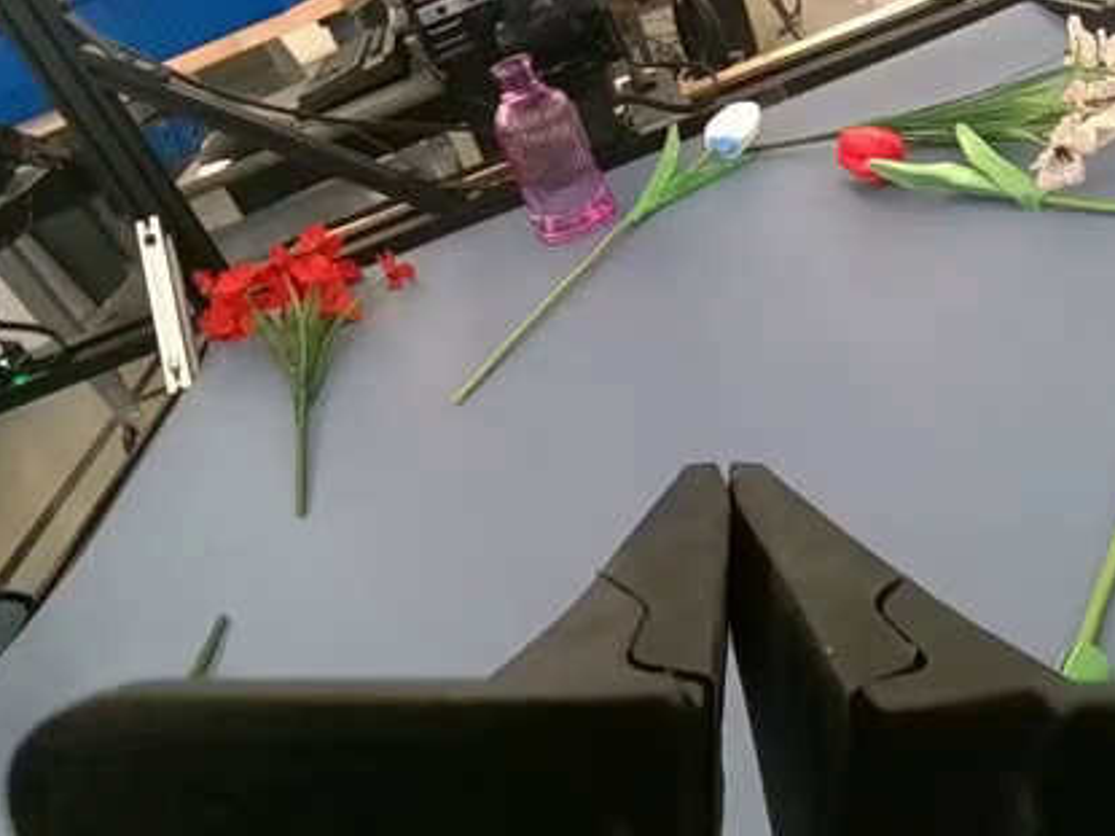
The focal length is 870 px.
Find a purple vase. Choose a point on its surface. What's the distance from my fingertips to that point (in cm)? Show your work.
Where the fingertips would meet: at (730, 504), depth ≈ 10.9 cm
Purple vase: at (541, 135), depth ≈ 60.8 cm
Forward = object depth − fingertip depth = 60.8 − 10.9 = 49.9 cm
Right of the fingertips ≈ -8.4 cm
Down from the fingertips ≈ -17.4 cm
Distance = √(forward² + right² + down²) = √(49.9² + (-8.4)² + (-17.4)²) = 53.5 cm
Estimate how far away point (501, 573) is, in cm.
35.5
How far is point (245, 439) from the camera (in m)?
0.55
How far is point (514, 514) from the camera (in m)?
0.38
